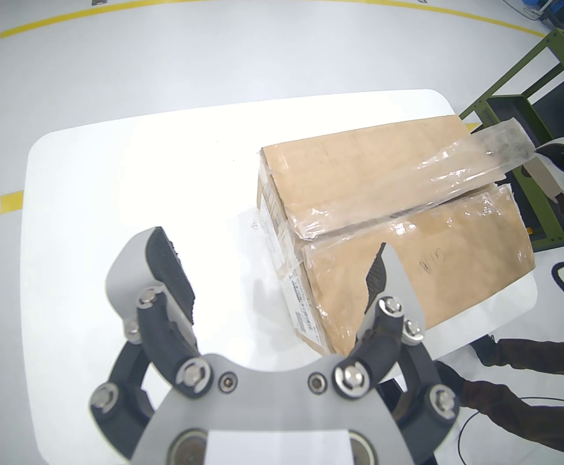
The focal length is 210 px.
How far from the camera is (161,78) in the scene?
118.4cm

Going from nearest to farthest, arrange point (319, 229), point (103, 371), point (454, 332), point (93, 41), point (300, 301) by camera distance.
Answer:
point (319, 229), point (300, 301), point (103, 371), point (454, 332), point (93, 41)

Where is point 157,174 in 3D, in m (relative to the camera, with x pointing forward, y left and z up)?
(0.390, 0.221, 0.114)

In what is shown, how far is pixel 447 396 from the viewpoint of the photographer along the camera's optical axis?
0.204 ft

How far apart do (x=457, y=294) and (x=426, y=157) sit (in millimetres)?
172

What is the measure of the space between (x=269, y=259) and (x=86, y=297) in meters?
0.304

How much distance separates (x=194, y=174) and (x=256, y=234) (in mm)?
167

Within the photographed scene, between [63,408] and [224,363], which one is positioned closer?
[224,363]

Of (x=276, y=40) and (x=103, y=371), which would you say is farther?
(x=276, y=40)

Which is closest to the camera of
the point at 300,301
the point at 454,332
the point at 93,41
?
the point at 300,301

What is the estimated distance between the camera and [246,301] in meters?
0.352

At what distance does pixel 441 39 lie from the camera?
1678mm

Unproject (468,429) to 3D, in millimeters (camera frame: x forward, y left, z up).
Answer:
(867, -924, -931)

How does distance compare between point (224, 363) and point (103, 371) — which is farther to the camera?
point (103, 371)

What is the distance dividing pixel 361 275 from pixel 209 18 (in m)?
2.008

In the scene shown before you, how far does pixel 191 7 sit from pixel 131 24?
0.438m

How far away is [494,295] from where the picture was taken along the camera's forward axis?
1.341 feet

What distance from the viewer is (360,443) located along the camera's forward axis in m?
0.048

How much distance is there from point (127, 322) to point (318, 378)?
74 millimetres

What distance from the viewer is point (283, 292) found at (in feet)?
1.157

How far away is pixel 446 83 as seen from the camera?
59.38 inches

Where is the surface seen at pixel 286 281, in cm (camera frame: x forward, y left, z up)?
(30.2, -1.7, -6.8)

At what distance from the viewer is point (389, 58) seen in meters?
1.487
